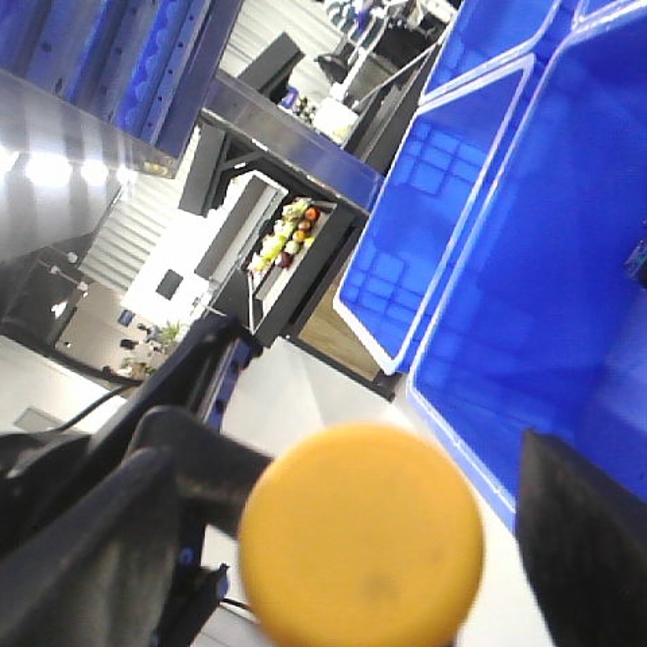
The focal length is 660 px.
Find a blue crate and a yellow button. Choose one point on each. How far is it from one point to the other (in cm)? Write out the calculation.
Blue crate: pixel (461, 134), depth: about 95.9 cm
Yellow button: pixel (361, 533), depth: about 9.8 cm
Offset in the image plane: about 33.7 cm
Depth offset = 95.9 - 9.8 = 86.1 cm
Distance = sqrt(offset in the image plane^2 + depth offset^2) = sqrt(33.7^2 + 86.1^2) = 92.5 cm
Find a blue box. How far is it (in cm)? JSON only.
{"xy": [491, 33], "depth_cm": 96.7}
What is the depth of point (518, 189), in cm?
55.5
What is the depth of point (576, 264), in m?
0.573
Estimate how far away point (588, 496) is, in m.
0.090
